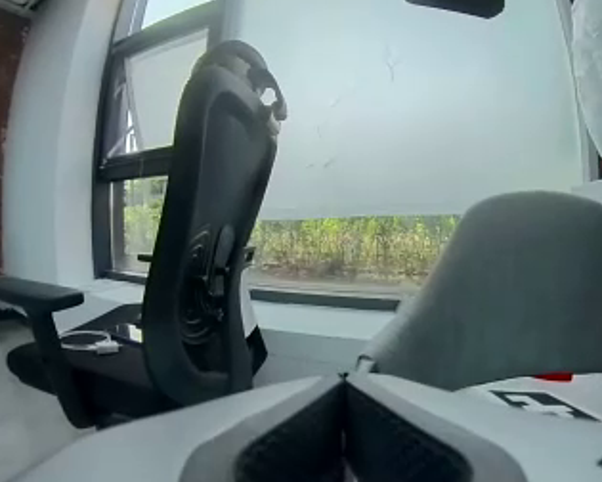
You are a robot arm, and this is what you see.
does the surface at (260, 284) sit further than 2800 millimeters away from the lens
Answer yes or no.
No.
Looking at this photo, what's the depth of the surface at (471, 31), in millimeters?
915
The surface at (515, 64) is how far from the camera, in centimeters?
86.4
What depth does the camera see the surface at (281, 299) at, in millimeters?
1245
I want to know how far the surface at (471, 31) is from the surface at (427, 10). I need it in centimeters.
21.9
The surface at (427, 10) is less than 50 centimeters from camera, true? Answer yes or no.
No.
